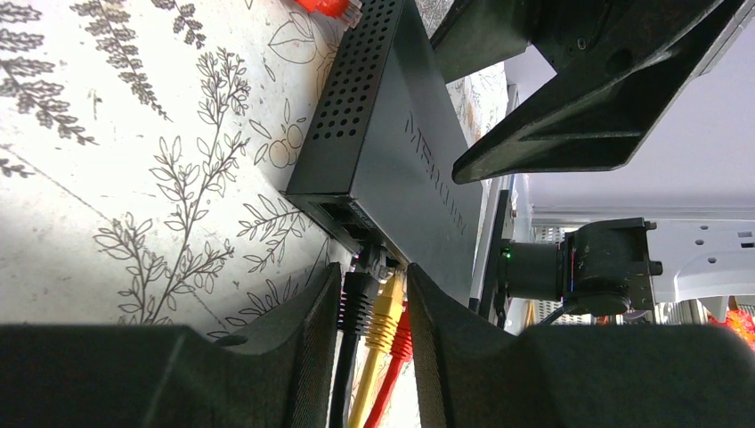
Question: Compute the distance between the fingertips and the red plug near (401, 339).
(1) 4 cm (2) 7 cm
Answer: 1

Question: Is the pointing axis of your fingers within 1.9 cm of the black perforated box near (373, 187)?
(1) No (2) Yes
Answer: 1

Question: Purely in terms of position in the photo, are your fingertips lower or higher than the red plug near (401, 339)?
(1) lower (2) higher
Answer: 2

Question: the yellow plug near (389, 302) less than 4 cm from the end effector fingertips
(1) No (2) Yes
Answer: 2

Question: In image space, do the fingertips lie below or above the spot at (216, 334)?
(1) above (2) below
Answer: 1

